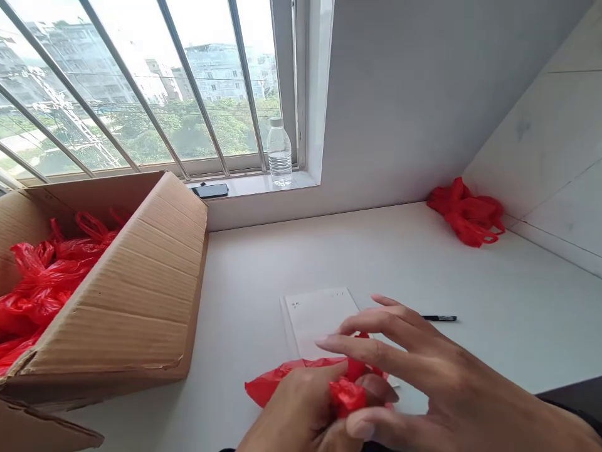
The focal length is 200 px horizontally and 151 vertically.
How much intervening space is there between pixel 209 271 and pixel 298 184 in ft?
1.517

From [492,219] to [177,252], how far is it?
85.2 cm

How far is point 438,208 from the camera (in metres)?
0.695

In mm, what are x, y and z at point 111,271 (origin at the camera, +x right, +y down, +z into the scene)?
(-219, 70, 211)

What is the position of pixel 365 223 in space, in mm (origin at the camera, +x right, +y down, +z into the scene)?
(205, -9, 659)

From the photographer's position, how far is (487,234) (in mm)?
566

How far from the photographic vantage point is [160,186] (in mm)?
374

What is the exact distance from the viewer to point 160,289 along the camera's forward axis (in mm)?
260

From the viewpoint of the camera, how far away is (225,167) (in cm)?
63.4

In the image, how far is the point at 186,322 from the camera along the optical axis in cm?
27.7

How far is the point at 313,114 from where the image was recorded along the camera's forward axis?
53.8 centimetres

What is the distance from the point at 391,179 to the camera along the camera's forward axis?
0.676 m

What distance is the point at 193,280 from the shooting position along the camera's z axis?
328mm

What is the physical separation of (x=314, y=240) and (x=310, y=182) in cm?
24.3

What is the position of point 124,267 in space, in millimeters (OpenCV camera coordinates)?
(-218, 68, 228)

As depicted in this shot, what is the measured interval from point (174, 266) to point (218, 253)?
31.3cm
